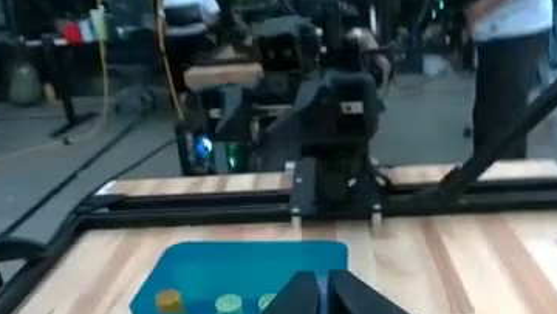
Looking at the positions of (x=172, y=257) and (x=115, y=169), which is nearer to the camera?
(x=172, y=257)

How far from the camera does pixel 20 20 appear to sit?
4218mm

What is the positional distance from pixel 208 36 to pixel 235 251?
3.107 meters

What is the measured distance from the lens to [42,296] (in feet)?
1.849

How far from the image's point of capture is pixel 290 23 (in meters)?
0.498

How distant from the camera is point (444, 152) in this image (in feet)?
9.083

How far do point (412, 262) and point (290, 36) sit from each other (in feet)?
0.937

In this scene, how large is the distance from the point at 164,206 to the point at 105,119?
3.711m

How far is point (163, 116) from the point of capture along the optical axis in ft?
13.634

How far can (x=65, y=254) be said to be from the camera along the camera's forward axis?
65.2 cm

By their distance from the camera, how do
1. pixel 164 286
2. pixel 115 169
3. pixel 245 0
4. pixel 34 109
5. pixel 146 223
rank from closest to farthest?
pixel 164 286, pixel 146 223, pixel 245 0, pixel 115 169, pixel 34 109

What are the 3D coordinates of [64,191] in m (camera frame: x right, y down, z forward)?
(-1.275, 0.205, 2.971)

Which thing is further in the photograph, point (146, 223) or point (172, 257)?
point (146, 223)

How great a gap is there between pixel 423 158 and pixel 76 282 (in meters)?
2.367

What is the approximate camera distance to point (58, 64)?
3.955 metres

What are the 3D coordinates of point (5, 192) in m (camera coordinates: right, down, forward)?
(-1.675, 0.220, 3.056)

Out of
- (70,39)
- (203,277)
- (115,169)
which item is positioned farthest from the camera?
(70,39)

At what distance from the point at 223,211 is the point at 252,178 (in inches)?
6.06

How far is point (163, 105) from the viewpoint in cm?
422.2

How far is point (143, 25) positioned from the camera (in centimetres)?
379.1

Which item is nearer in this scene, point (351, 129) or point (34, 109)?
point (351, 129)

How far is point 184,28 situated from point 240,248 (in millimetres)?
3158

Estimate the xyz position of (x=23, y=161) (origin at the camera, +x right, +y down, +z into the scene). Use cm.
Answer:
(-180.1, 3.6, 354.9)
